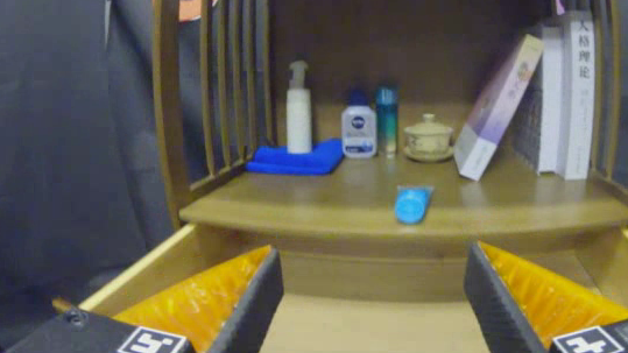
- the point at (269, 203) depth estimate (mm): 472
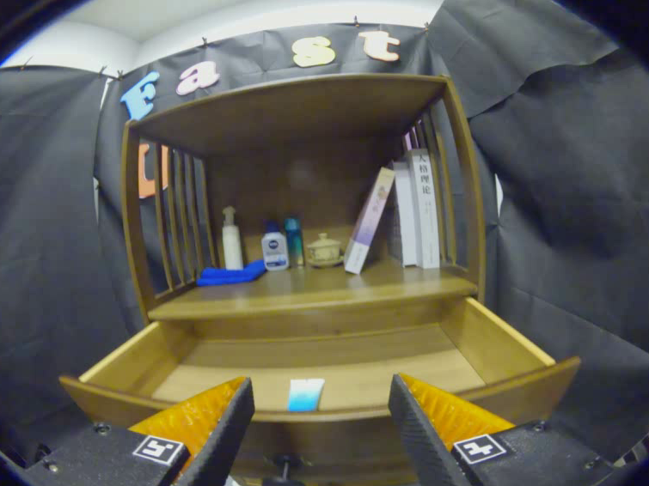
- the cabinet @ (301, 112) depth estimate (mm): 478
